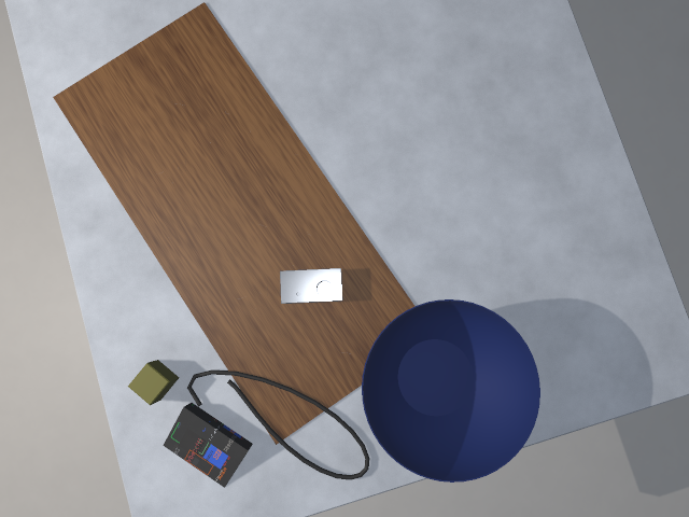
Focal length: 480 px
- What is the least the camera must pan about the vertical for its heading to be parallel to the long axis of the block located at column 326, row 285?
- 89°
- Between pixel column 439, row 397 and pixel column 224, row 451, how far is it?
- 10 inches
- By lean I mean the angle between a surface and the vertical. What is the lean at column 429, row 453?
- 28°
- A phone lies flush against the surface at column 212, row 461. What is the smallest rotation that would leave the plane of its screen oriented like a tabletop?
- 25°
